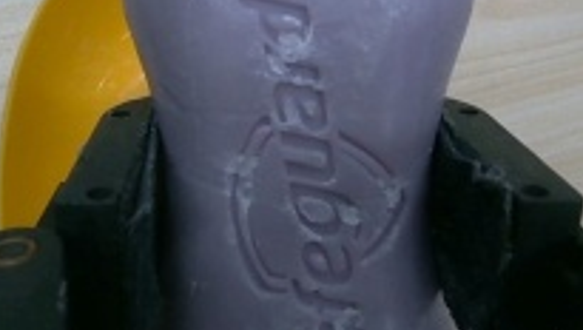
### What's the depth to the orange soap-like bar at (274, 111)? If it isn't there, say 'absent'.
absent

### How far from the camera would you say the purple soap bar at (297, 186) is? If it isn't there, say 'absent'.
Around 7.6 centimetres

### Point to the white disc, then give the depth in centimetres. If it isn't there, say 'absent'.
absent

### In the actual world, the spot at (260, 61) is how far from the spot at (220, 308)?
Around 3.0 centimetres

